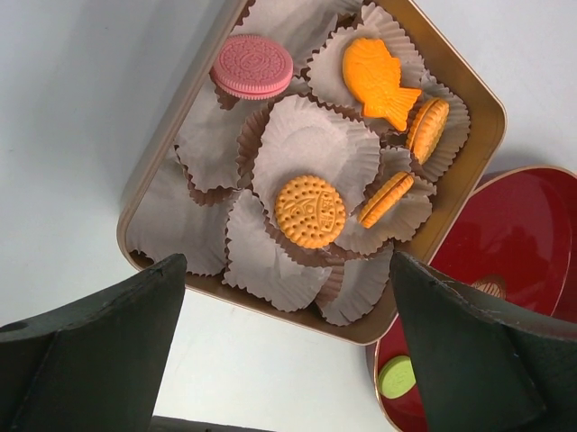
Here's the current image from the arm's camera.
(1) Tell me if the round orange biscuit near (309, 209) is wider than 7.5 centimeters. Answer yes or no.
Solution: no
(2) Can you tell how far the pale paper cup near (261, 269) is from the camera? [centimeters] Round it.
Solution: 23 centimeters
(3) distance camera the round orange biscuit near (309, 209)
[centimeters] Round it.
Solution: 23 centimeters
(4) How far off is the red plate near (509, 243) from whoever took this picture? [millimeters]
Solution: 354 millimeters
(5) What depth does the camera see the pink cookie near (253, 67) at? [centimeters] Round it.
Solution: 19 centimeters
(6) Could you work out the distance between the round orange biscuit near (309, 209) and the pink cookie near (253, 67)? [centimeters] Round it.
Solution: 9 centimeters
